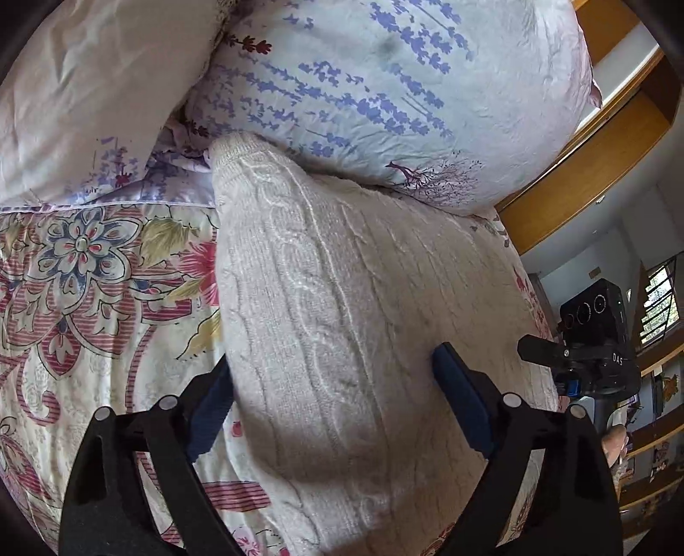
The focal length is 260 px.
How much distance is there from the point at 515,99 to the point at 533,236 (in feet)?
4.917

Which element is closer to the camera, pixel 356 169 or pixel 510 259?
pixel 356 169

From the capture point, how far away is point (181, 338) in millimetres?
105

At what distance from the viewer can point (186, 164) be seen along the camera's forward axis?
13.3cm

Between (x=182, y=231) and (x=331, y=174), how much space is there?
115mm

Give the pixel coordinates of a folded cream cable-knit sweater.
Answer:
(342, 308)

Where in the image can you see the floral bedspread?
(86, 278)

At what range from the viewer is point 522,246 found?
1.304 m

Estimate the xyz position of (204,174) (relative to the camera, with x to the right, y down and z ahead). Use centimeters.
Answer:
(-8.9, -6.9, 14.6)

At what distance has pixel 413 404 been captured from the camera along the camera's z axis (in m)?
0.092

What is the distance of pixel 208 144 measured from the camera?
13.7 cm

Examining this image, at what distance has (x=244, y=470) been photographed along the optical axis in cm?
8.7

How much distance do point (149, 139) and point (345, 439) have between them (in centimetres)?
16.3

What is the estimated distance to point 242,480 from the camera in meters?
0.084

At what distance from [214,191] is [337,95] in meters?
0.090

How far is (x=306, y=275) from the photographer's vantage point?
9.2cm

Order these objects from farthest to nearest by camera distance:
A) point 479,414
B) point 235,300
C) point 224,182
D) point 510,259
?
point 510,259 > point 224,182 > point 235,300 > point 479,414

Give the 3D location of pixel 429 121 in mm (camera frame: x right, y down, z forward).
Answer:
(62, -109, 151)

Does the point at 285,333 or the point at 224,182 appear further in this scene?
the point at 224,182
